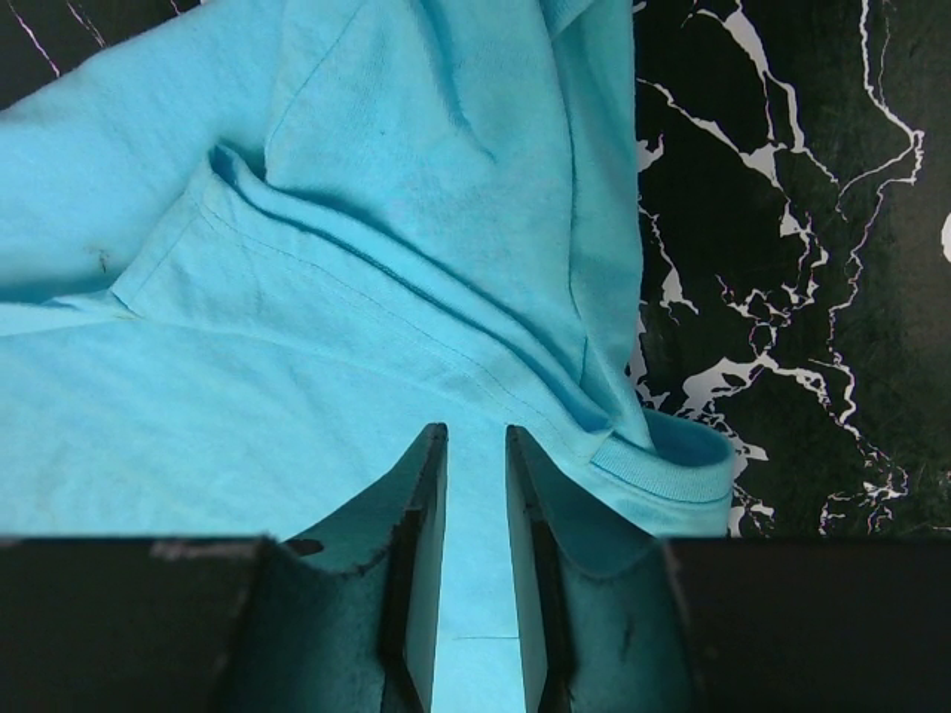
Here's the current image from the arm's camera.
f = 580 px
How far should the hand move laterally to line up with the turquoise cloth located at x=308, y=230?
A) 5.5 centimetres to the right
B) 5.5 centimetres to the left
B
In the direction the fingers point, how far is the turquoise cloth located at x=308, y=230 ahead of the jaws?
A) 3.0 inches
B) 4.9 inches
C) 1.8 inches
A
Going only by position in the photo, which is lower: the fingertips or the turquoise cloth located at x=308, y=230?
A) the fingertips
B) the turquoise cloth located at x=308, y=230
A
